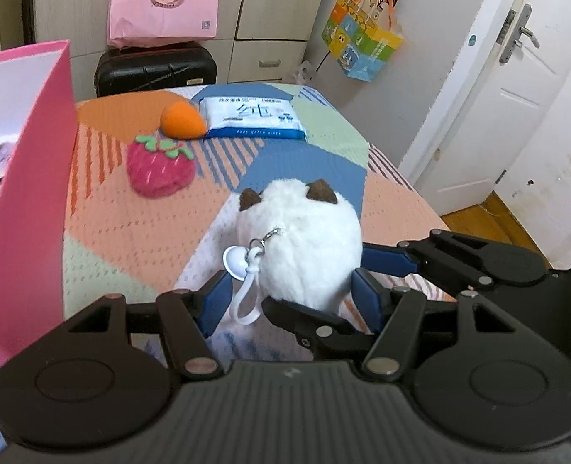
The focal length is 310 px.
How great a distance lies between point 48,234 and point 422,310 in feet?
0.737

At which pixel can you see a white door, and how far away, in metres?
[506, 72], 0.703 metres

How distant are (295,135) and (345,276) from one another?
24.1 centimetres

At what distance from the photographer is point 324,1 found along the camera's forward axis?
3.207 ft

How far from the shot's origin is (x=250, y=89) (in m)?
0.425

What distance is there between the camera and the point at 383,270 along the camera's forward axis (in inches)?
7.56

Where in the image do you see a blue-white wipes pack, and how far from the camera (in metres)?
[253, 118], 0.338 metres

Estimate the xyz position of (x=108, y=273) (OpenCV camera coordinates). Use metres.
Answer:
(-0.132, 0.034, 0.204)

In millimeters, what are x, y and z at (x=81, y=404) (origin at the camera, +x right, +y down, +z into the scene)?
(-38, 34, 42)

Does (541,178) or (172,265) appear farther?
(541,178)

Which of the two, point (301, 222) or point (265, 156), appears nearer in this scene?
point (301, 222)

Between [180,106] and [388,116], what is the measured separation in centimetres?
80.1

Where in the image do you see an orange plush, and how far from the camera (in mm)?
(182, 120), 298 mm

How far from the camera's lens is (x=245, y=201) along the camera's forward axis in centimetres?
18.3

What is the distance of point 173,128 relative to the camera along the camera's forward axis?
0.299 metres

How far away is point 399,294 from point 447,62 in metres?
0.838

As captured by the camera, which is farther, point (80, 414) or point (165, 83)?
point (165, 83)

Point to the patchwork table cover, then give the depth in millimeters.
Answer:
(128,234), 230 millimeters

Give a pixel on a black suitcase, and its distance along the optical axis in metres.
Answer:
[153, 68], 0.691 metres

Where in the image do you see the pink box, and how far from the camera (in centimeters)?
(37, 196), 15.0 centimeters

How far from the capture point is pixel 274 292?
0.517ft

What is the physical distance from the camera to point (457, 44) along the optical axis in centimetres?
61.9

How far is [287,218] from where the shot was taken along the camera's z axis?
165 mm
